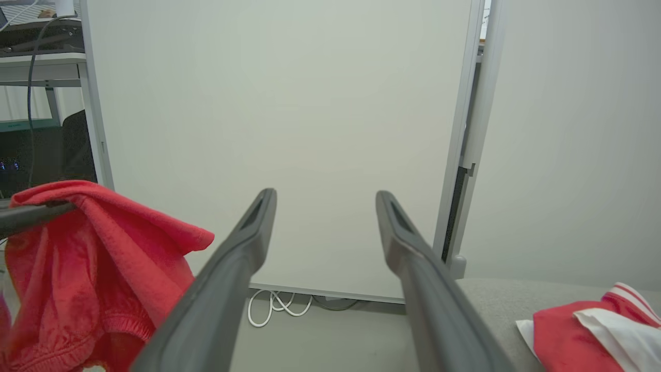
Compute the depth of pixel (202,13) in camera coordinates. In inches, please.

23.7 in.

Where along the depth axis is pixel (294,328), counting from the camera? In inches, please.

29.4 in.

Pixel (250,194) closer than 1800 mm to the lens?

Yes.

